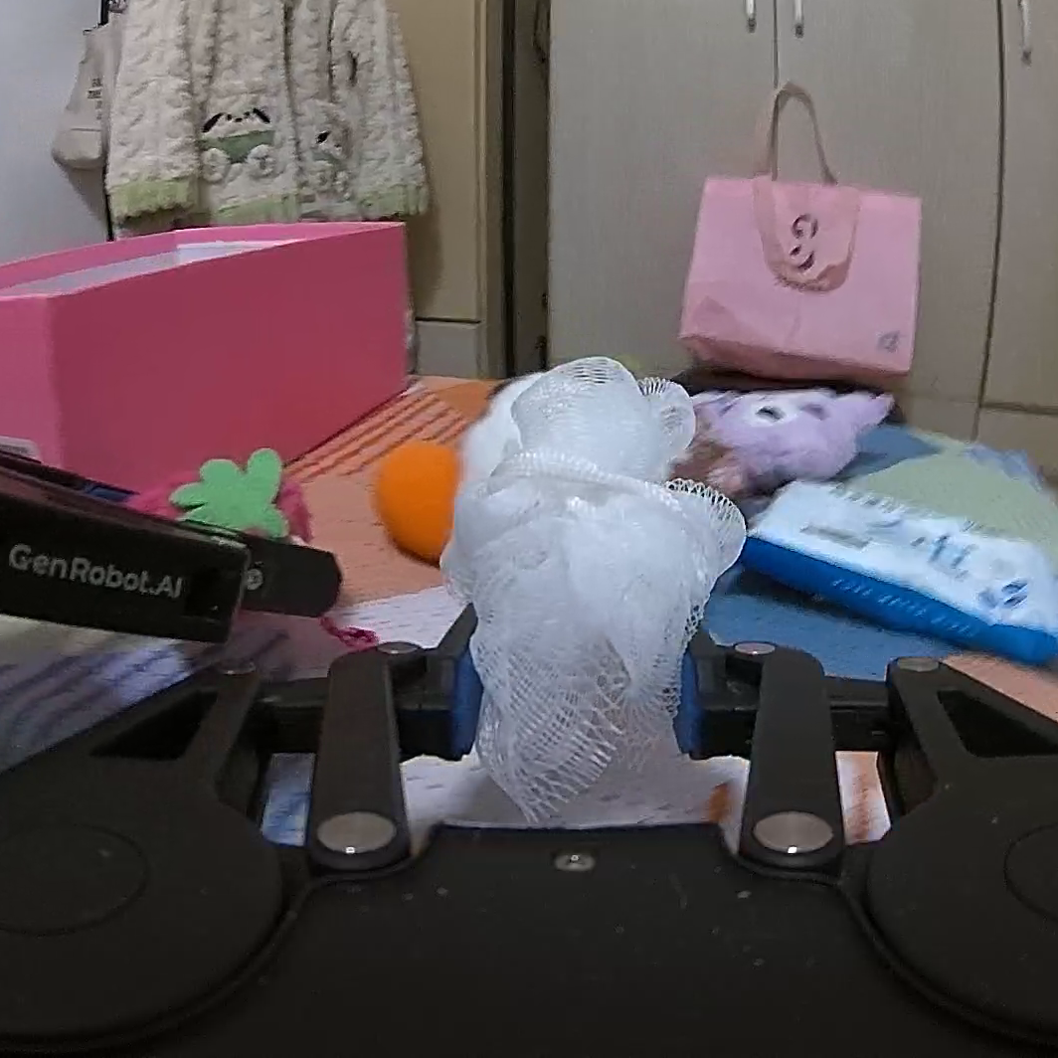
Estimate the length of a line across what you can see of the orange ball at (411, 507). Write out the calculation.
Actual size ≈ 4.1 cm
Edges: (406, 551), (421, 442)
Apparent size = √((421 - 406)² + (551 - 442)²) = 110 px
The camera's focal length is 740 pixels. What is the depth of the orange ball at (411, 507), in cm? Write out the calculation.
Depth = focal length × actual size / apparent size = 740 × 4.1 / 110 = 27.6 cm
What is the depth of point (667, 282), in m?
1.107
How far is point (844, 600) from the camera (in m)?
0.227
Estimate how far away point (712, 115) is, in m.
1.005
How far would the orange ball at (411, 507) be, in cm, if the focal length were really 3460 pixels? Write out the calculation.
Depth = focal length × actual size / apparent size = 3460 × 4.1 / 110 = 129.0 cm
